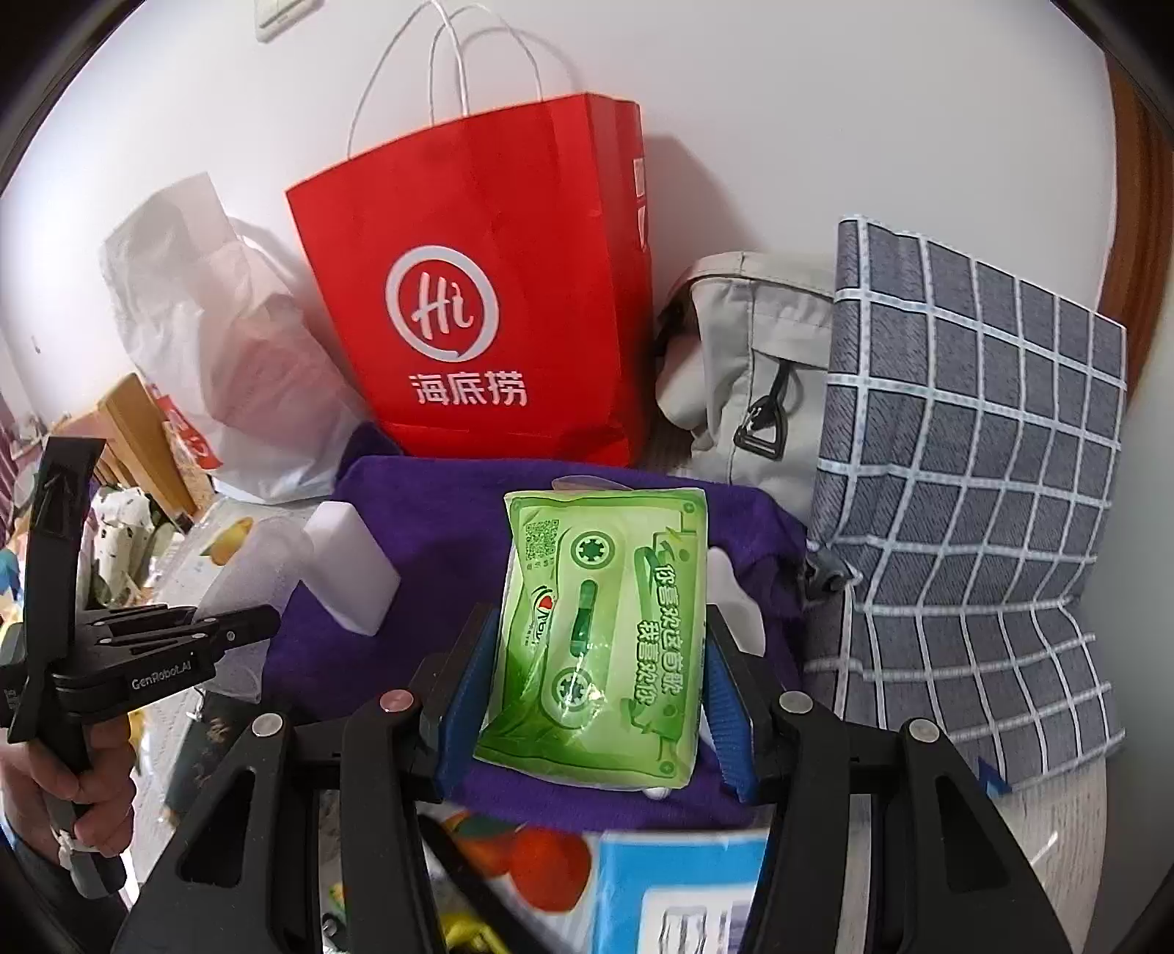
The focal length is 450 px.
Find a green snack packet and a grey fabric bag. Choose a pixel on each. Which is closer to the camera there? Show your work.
Green snack packet: at (596, 677), depth ≈ 9.5 cm
Grey fabric bag: at (743, 372), depth ≈ 26.6 cm
Compare the depths: 9.5 < 26.6
Closer to the camera: green snack packet
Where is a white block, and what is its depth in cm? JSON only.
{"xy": [352, 577], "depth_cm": 24.7}
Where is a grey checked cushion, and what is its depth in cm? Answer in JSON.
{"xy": [976, 392], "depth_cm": 17.1}
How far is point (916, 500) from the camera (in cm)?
19.6
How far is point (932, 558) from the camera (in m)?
0.207
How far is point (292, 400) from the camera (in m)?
0.314
